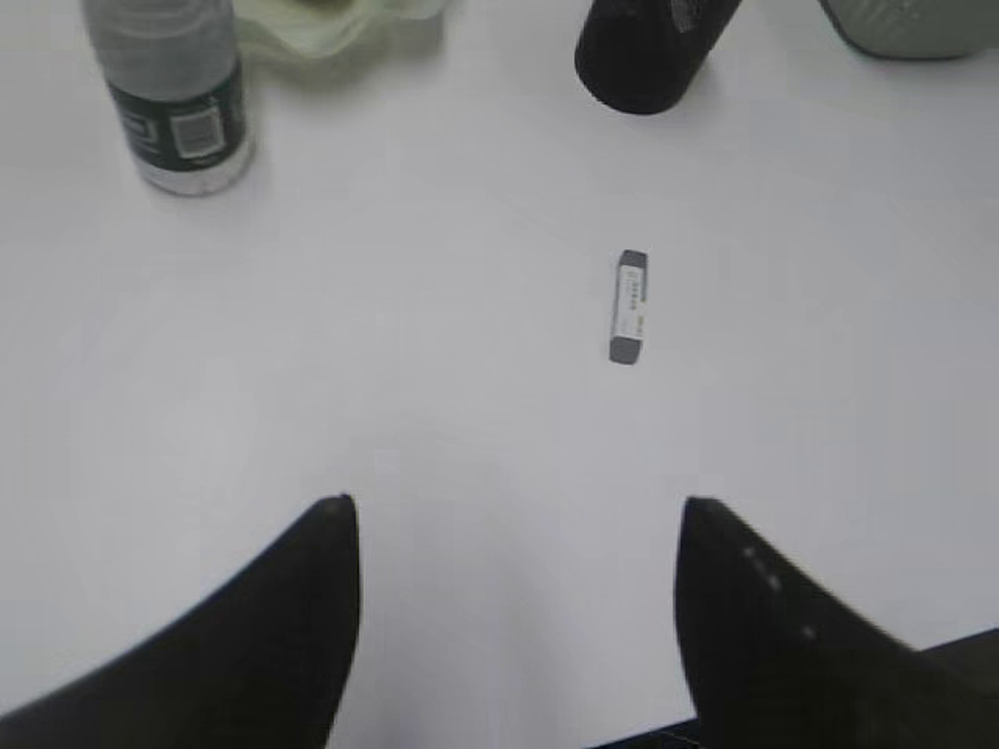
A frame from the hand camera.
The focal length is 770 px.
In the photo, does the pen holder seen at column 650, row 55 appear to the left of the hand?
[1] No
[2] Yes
1

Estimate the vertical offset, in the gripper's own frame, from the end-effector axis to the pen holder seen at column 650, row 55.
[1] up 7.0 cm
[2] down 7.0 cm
1

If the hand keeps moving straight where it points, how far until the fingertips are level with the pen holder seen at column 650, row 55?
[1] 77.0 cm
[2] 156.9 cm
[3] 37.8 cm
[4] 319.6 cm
3

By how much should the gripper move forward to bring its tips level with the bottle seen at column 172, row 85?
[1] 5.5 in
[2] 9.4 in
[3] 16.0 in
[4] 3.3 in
2

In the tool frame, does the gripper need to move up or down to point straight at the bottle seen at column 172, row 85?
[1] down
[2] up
2

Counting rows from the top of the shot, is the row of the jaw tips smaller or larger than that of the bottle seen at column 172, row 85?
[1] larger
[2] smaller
1

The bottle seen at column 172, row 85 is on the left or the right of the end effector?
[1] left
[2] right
1

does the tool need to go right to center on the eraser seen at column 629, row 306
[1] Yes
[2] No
1

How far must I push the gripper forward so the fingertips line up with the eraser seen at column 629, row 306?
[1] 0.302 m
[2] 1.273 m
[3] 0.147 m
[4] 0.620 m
1

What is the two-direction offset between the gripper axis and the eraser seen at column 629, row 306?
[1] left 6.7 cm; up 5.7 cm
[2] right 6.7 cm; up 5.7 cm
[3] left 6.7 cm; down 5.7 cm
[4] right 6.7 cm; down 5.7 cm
4

